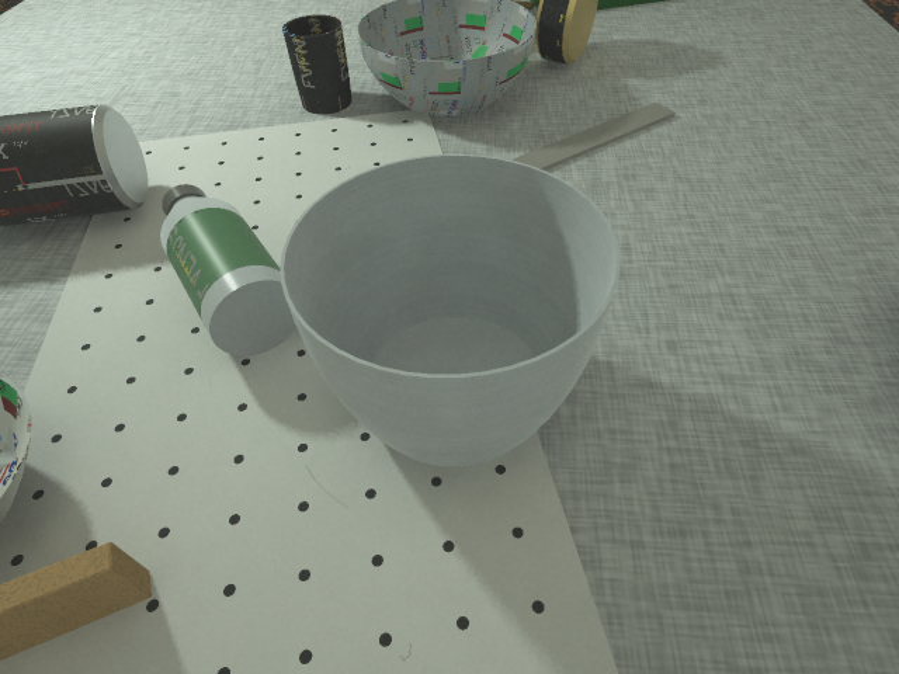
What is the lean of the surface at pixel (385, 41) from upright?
About 24°

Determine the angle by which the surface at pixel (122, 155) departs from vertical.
About 0°

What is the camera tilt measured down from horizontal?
About 49°

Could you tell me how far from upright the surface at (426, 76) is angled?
About 10°

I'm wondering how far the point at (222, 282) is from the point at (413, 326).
About 11 centimeters

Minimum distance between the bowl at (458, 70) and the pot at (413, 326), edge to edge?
About 20 centimeters

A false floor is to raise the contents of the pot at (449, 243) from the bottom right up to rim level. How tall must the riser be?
About 10 centimeters

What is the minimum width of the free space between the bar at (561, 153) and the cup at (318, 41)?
About 17 centimeters

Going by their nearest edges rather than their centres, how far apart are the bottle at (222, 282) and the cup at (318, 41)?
About 17 centimeters

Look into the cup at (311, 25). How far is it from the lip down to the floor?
About 6 centimeters

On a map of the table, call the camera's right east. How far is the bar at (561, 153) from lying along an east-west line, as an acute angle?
About 33°

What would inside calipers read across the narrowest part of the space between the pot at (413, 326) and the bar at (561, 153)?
About 12 centimeters

